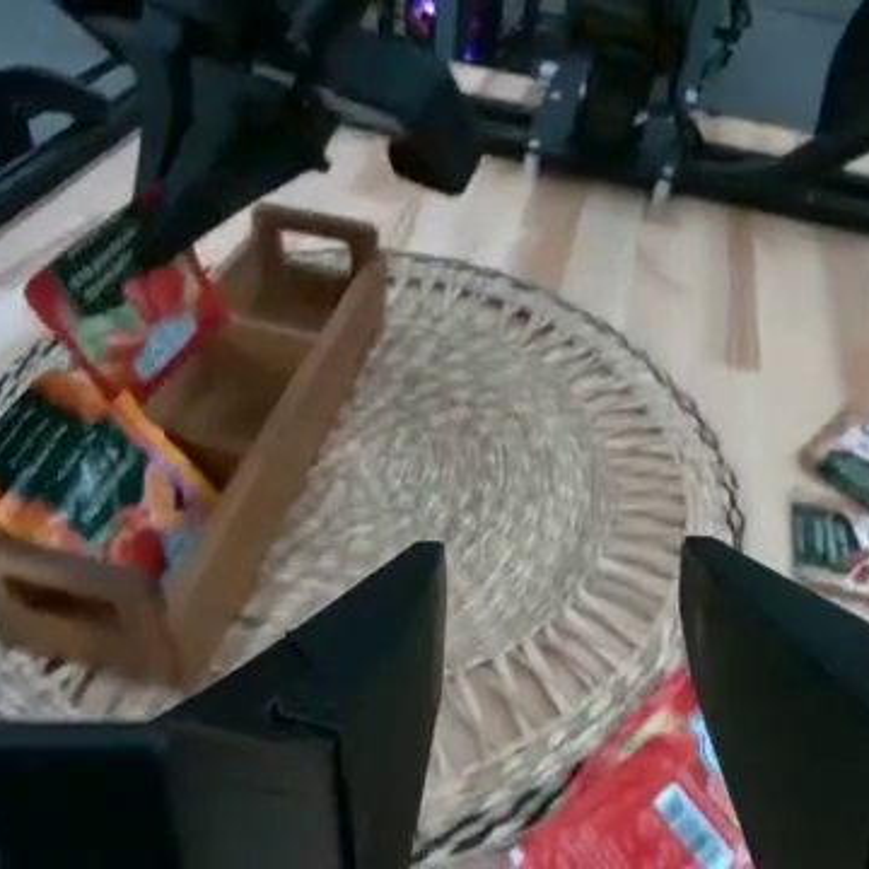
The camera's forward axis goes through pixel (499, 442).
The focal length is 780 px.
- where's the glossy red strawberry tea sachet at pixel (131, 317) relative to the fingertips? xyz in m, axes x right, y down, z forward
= -0.151, -0.067, 0.191
